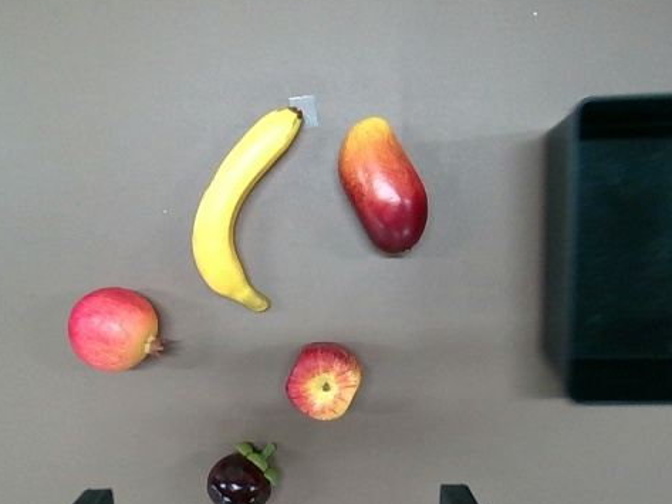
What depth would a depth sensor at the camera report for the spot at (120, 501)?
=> about 54.8 cm
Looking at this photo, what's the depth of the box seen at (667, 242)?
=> about 53.0 cm
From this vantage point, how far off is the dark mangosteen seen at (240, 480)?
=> about 49.7 cm
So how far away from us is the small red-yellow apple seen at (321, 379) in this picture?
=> about 48.1 cm
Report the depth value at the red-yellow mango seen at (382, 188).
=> about 47.3 cm
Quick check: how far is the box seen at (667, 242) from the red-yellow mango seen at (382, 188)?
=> about 28.3 cm
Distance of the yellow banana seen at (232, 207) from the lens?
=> about 49.5 cm
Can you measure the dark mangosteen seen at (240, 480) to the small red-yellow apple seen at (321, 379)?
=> about 12.7 cm
